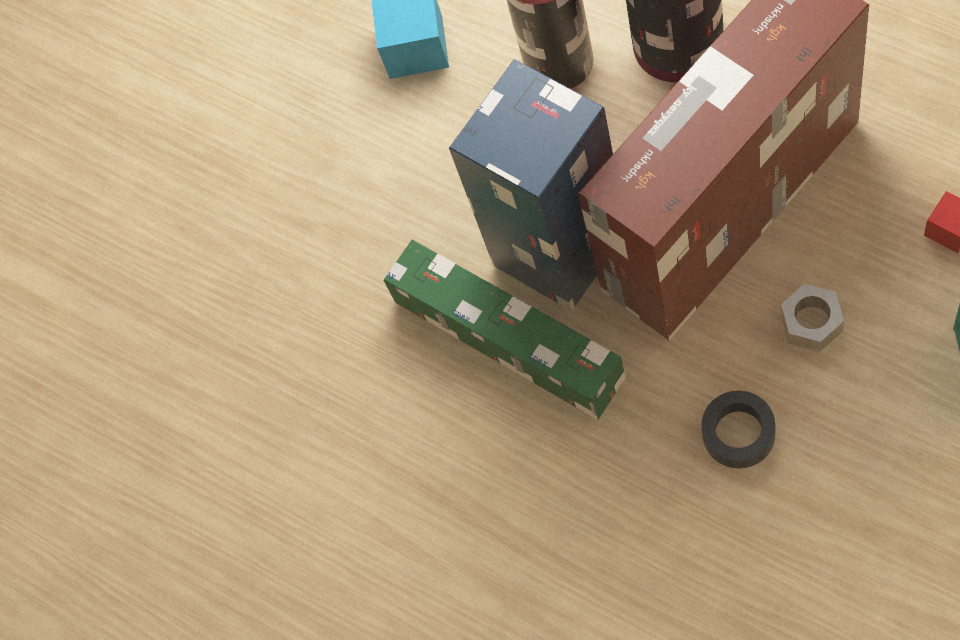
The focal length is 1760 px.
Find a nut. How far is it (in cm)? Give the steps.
Position in the image: (812, 300)
Opposite edges: (803, 285), (821, 349)
Size in the image = √((821 − 803)² + (349 − 285)²) = 66 px
True size ≈ 4.7 cm
Depth = focal length × true size / size in the image = 1760 × 4.7 / 66 = 125.3 cm
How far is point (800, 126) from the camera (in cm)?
117.6
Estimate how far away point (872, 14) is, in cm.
131.3
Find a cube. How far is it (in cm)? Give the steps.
Position in the image: (410, 36)
Opposite edges: (376, 40), (443, 30)
Size in the image = √((443 − 376)² + (40 − 30)²) = 68 px
True size ≈ 5.1 cm
Depth = focal length × true size / size in the image = 1760 × 5.1 / 68 = 132.0 cm
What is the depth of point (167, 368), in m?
1.297
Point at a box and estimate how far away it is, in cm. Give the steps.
Position in the image: (506, 329)
Opposite edges: (395, 264), (615, 392)
Size in the image = √((615 − 395)² + (392 − 264)²) = 255 px
True size ≈ 18.1 cm
Depth = focal length × true size / size in the image = 1760 × 18.1 / 255 = 124.9 cm
